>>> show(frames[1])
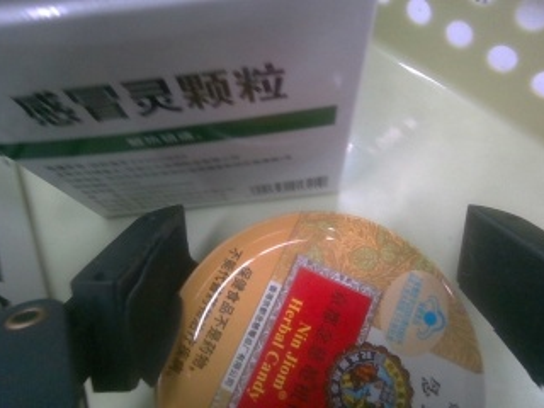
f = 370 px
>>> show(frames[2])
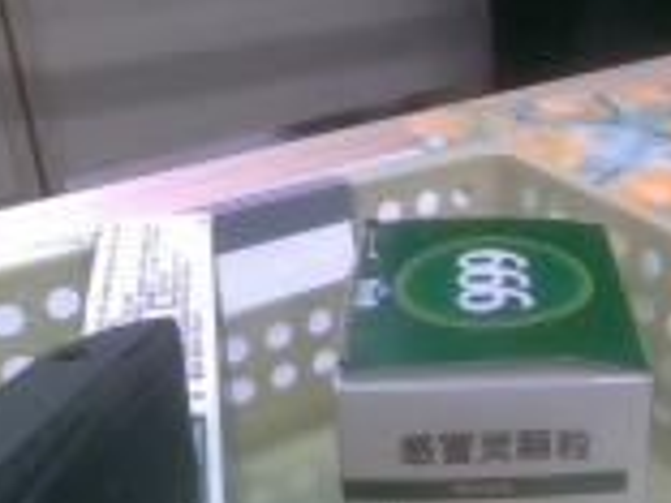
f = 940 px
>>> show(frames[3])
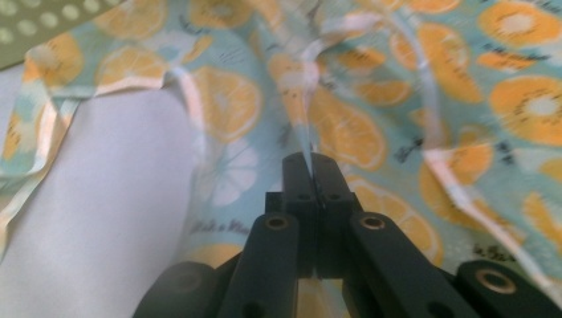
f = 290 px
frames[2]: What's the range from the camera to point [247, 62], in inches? 66.8 inches
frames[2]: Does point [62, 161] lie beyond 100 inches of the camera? no
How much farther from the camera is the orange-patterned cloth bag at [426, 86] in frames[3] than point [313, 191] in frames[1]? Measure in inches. 1.3 inches
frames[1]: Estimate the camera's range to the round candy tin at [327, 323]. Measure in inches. 3.2 inches
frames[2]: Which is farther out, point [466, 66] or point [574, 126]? point [466, 66]
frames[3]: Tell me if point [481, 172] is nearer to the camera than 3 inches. no
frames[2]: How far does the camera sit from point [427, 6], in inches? 71.9 inches
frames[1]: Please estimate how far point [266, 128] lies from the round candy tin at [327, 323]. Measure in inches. 1.7 inches
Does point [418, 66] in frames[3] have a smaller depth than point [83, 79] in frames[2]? yes
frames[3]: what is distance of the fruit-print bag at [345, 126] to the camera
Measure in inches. 5.7 inches
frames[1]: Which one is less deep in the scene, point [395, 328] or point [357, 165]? point [395, 328]
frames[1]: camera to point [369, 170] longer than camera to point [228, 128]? yes
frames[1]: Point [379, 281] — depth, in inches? 3.2 inches
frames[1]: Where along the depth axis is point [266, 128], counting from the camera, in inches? 3.0 inches
